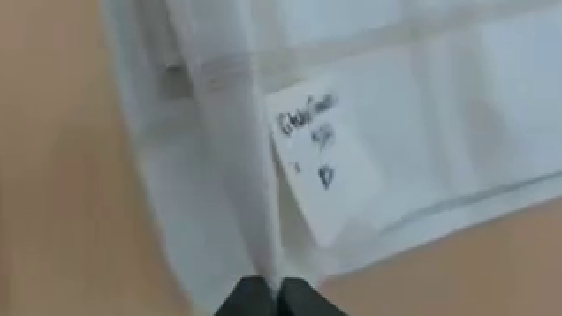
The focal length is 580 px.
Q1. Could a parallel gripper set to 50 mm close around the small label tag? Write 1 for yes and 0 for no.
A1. 1

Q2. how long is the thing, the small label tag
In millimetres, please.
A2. 42 mm

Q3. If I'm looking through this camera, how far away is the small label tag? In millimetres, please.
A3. 159 mm

